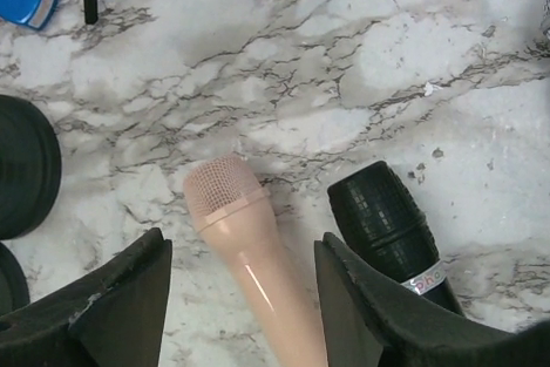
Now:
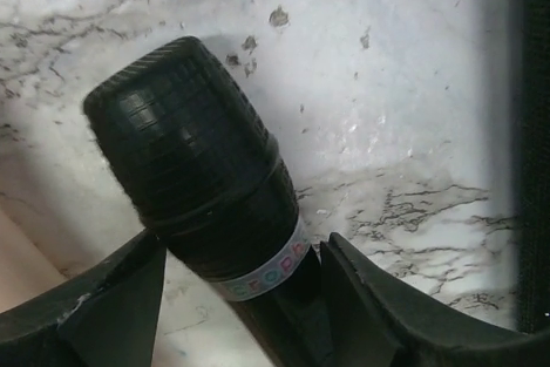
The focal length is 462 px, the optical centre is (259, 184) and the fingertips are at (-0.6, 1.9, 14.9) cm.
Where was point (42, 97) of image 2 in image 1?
[309, 192]
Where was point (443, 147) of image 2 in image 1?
out of view
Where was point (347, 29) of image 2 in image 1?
[479, 160]
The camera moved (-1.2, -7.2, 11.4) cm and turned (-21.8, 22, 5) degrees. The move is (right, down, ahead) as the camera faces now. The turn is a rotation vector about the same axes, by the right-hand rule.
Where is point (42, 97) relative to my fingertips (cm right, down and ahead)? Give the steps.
In image 1: (309, 192)
Lens distortion: small
With the camera's turn undone = (309, 192) rotated by (21.8, -22, -5) degrees = (115, 7)
Parallax in y = 7 - 97 = -90 px
Pixels from centre = 7 - 184 = -177 px
Depth = (focal length * move down - pixels from centre * move ahead) / parallax = (462 * (-7.2) - (-177) * 11.4) / (-90) = (-3326.4 - (-2017.8)) / (-90) = -1308.6 / (-90) = 14.5 cm
Right of the camera = (x - centre x) * depth / focal length = (42 - 259) * 14.5 / 462 = -6.8 cm
Down from the camera = (y - centre y) * depth / focal length = (97 - 184) * 14.5 / 462 = -2.7 cm
Offset = (right, down, depth) - fingertips = (-6.8, -2.7, 14.5) - (-0.6, 1.9, 14.9) = (-6.2, -4.6, -0.4) cm
If I closed now, would that point be between the fingertips? no
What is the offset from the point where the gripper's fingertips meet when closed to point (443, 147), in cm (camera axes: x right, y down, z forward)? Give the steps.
In image 1: out of view, so can't triangulate
Depth by eye ~ 16.3 cm
Right of the camera = (x - centre x) * depth / focal length = (443 - 259) * 16.3 / 462 = 6.5 cm
Down from the camera = (y - centre y) * depth / focal length = (147 - 184) * 16.3 / 462 = -1.3 cm
Offset = (right, down, depth) - fingertips = (6.5, -1.3, 16.3) - (-0.6, 1.9, 14.9) = (7.1, -3.2, 1.4) cm
If I closed now, would that point be between the fingertips? no
